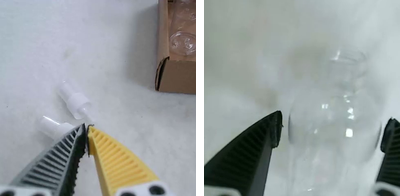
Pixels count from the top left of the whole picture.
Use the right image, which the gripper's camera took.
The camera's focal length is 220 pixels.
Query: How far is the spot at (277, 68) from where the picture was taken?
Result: approx. 129 mm
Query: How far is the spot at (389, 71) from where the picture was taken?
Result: approx. 126 mm
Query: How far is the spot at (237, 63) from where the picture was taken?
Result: approx. 129 mm
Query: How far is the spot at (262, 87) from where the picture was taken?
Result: approx. 135 mm
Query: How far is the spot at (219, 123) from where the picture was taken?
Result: approx. 149 mm
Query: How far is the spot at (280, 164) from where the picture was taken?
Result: approx. 162 mm
